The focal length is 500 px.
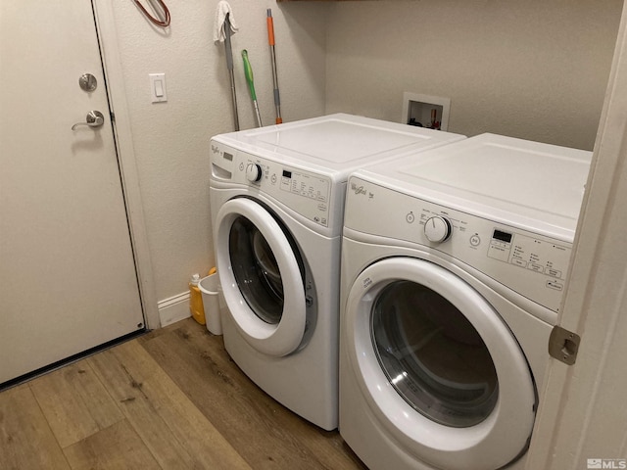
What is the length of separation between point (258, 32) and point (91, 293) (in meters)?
1.27

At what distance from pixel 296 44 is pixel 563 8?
1122 millimetres

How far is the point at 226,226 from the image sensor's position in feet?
5.58

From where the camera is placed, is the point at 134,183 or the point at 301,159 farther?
the point at 134,183

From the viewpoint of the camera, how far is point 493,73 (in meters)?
1.78

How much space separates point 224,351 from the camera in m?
2.06

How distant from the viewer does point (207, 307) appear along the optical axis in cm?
212

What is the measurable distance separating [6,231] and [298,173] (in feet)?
3.50

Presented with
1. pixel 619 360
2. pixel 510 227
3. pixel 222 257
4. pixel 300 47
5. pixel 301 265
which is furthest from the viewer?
pixel 300 47

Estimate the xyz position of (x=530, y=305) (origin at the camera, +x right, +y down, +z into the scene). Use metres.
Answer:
(0.42, 0.13, 0.95)

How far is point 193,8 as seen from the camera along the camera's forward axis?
1.90 m

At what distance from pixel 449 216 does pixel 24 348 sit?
5.43 feet

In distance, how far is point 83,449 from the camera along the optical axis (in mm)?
1599

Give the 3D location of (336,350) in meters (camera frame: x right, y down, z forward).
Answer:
(0.07, 0.34, 1.49)

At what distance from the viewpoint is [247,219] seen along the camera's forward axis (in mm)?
1666

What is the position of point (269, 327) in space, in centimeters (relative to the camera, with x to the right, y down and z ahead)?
(-15, 31, 167)

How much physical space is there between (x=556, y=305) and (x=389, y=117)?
1.43m

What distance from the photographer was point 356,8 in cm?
218

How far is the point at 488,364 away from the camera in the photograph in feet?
3.76

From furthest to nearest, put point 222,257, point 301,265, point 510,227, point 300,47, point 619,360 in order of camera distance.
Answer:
1. point 300,47
2. point 222,257
3. point 301,265
4. point 510,227
5. point 619,360

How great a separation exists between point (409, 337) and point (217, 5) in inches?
58.0

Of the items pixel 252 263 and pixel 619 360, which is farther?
pixel 252 263
